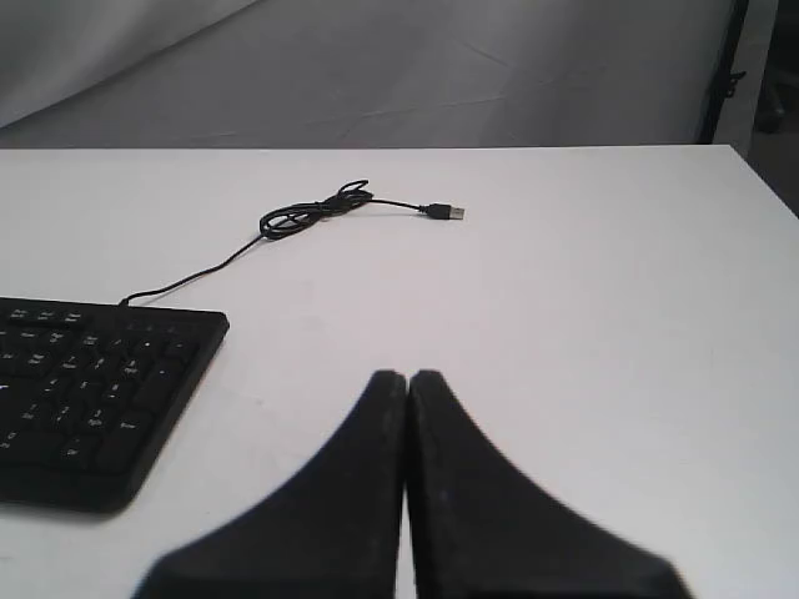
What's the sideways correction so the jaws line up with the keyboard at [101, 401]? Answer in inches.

left: 6.4 in

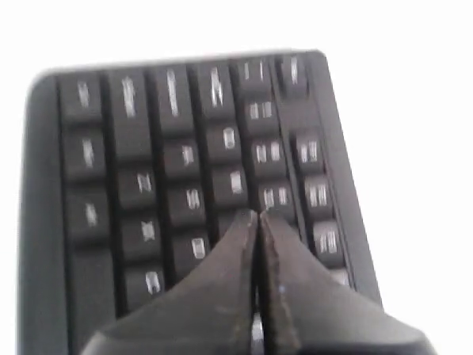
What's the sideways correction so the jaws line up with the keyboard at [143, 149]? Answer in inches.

left: 1.9 in

